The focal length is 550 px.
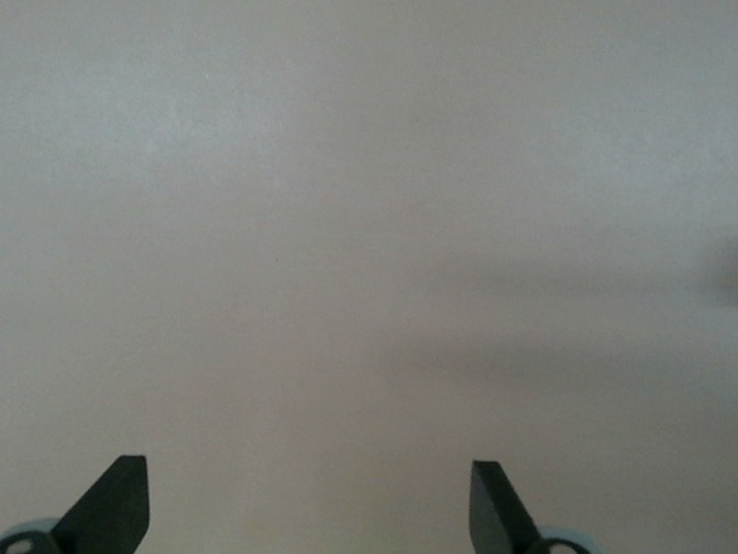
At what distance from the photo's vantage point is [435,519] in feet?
2.264

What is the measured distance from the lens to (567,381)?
668 mm

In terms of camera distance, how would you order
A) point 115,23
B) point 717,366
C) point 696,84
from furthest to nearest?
point 717,366
point 696,84
point 115,23

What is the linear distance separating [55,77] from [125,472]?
0.589 meters

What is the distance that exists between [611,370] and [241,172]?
1.618 feet

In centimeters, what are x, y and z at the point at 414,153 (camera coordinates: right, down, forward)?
(5.0, -13.7, 61.4)

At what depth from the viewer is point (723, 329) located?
66.6 centimetres

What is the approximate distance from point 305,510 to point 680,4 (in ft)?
2.362

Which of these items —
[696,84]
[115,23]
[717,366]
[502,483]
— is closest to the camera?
[502,483]

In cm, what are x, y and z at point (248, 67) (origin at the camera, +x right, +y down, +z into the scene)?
(-13.0, -22.7, 58.9)

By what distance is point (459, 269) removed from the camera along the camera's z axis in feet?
2.094

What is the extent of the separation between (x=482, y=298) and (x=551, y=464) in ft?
0.759

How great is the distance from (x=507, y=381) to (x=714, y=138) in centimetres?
35.8

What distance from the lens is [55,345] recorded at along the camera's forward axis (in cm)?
62.9

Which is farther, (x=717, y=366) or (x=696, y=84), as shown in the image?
(x=717, y=366)

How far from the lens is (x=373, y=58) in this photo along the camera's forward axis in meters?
0.594

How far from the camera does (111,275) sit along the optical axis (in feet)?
2.029

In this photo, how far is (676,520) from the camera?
0.707 m

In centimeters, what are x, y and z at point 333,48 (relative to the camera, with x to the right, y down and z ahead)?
(-3.8, -24.5, 59.0)

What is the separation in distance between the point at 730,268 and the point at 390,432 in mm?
442

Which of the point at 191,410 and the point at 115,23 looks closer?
the point at 115,23

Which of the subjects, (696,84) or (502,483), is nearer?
(502,483)

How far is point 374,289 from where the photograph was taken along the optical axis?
0.637 meters
